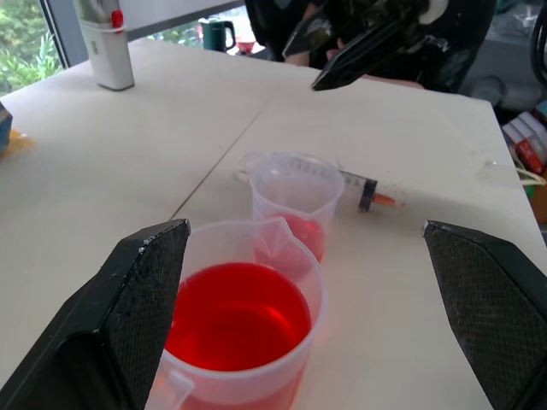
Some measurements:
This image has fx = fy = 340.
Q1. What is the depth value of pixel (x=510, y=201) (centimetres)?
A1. 41.2cm.

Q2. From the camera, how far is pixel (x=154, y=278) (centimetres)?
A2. 7.4cm.

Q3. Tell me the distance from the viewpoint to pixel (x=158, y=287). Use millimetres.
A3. 76mm.

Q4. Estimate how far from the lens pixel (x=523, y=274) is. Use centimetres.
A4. 6.4cm.

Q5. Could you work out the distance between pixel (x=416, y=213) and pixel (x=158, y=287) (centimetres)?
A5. 35.3cm.

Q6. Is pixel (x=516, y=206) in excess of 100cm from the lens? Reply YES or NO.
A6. NO.

